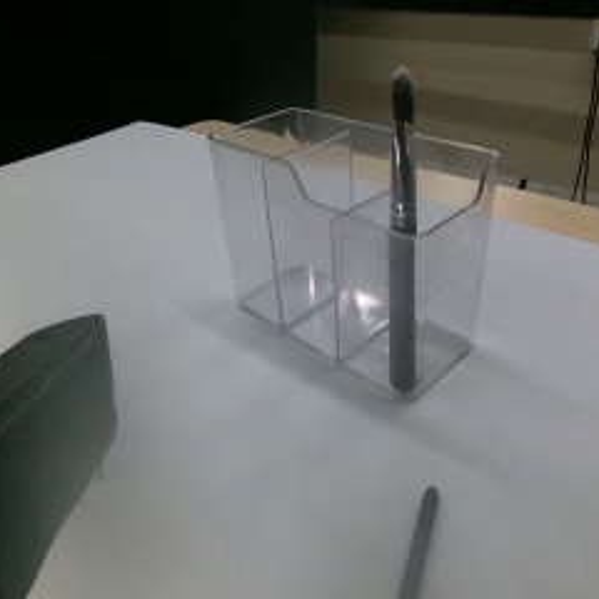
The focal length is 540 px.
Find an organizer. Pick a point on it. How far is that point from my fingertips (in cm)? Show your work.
Where the fingertips would meet: at (360, 340), depth ≈ 11.2 cm
Organizer: at (295, 253), depth ≈ 25.0 cm
Ahead = object depth - fingertip depth = 25.0 - 11.2 = 13.8 cm
Right of the fingertips ≈ -1.9 cm
Down from the fingertips ≈ -3.0 cm
Straight-line distance = √(ahead² + right² + down²) = √(13.8² + (-1.9)² + (-3.0)²) = 14.2 cm
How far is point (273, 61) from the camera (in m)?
1.26
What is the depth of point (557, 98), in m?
1.30
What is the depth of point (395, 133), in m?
0.23
